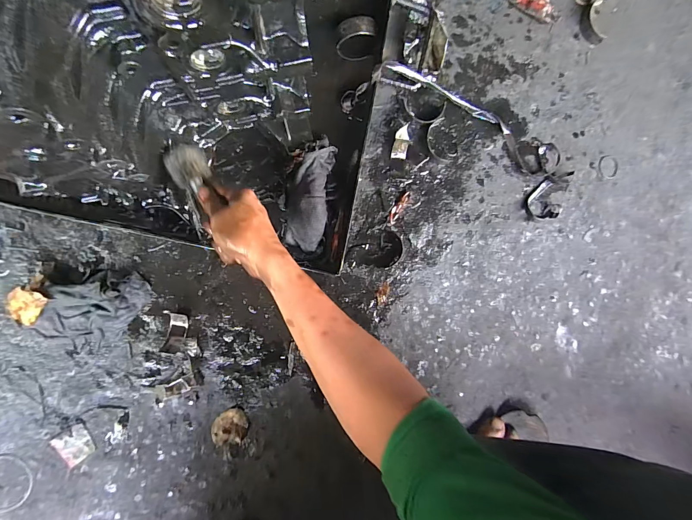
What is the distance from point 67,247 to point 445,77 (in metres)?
0.640

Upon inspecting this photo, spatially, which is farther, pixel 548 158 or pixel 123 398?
pixel 548 158

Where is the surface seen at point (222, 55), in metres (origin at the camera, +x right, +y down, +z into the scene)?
(-0.124, -0.207, 0.338)

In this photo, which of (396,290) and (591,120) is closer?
(396,290)

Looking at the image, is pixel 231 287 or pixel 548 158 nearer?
pixel 231 287

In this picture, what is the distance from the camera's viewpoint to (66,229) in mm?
479

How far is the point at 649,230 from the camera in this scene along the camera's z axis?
24.59 inches

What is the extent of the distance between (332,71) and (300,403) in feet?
1.759

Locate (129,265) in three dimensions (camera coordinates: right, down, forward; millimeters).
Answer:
(-316, 8, 488)

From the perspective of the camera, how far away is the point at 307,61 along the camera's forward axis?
1.092ft

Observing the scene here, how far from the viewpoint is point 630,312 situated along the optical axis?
0.607 meters

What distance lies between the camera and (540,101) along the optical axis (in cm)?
59.2

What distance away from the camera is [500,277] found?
57.4 centimetres

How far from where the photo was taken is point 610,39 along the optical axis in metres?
0.613

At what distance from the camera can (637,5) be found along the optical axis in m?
0.622

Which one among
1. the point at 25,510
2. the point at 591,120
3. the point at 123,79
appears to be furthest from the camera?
the point at 591,120

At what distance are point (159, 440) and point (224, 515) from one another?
6.02 inches

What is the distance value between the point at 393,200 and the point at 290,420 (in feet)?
1.259

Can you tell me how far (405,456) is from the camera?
27.1cm

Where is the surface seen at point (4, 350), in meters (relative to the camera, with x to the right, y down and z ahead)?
(-0.483, 0.128, 0.473)

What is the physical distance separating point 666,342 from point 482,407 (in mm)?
375

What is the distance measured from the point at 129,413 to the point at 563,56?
3.036 ft

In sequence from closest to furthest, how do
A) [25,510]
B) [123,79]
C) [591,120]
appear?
[123,79]
[25,510]
[591,120]
